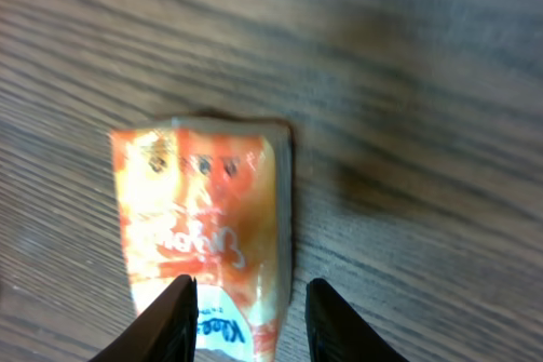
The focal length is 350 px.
Question: Calculate the tool-frame translation, excluding approach, that aligns the gripper with the packet seen at (204, 166).
Answer: left by 1.4 centimetres, up by 3.1 centimetres

Question: Work out how far the packet seen at (204, 166) is from the camera's viewpoint.
Answer: 9.7 centimetres

